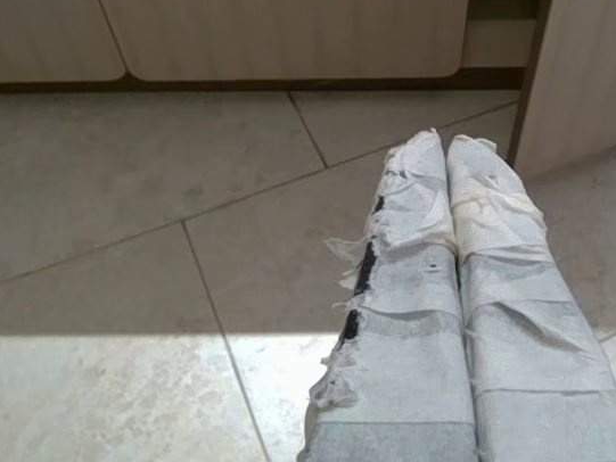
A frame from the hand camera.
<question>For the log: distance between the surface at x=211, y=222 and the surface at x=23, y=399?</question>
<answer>28.2 centimetres</answer>
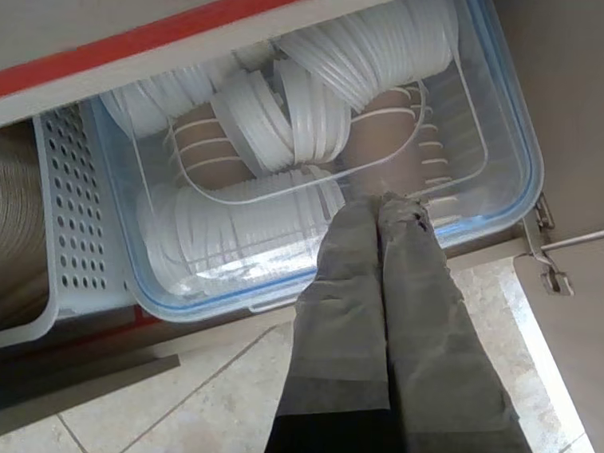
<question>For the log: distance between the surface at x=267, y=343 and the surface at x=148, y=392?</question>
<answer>17.5 centimetres</answer>
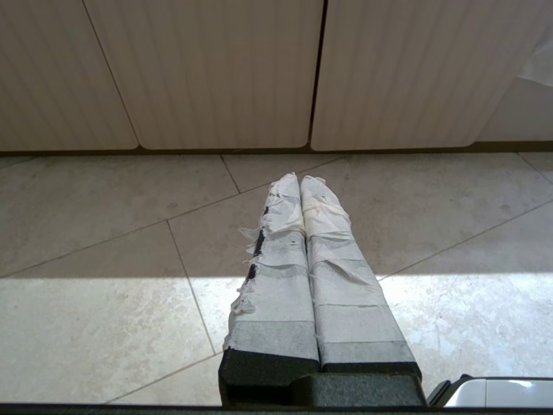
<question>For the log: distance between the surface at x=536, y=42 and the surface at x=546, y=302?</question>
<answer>53.4 centimetres</answer>
